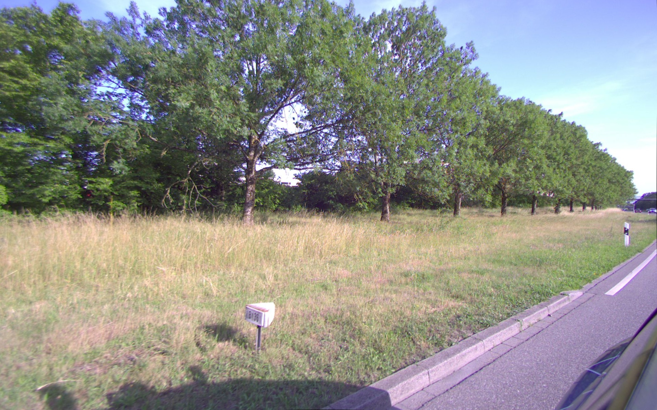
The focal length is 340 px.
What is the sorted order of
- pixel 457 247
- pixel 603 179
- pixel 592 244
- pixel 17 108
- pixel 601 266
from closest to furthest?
pixel 601 266 → pixel 457 247 → pixel 592 244 → pixel 17 108 → pixel 603 179

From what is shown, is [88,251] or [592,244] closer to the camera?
[88,251]

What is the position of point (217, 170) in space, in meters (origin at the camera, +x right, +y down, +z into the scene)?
(-7.02, -1.94, 22.47)

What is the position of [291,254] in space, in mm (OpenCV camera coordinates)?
(-856, 1339, 8849)

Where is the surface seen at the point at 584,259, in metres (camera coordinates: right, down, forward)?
(6.99, 1.50, 9.13)

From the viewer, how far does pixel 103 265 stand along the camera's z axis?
21.1ft

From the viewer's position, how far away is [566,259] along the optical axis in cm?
829

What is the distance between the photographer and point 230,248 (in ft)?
26.2

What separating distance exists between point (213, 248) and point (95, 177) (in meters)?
8.49

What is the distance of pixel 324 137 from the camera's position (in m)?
14.1

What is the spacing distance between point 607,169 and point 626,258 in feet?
153

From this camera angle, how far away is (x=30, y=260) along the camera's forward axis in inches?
260

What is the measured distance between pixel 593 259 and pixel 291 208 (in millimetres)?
19403

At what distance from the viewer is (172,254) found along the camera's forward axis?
737cm

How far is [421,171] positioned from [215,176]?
13649 millimetres

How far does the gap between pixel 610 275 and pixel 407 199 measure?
95.6 ft

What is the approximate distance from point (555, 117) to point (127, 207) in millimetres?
42592

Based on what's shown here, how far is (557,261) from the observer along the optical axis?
813 cm

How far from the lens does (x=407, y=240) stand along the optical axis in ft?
38.6

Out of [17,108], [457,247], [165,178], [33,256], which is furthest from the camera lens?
[165,178]

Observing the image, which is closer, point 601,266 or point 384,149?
point 601,266

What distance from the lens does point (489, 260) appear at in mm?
8625

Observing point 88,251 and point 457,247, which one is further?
point 457,247
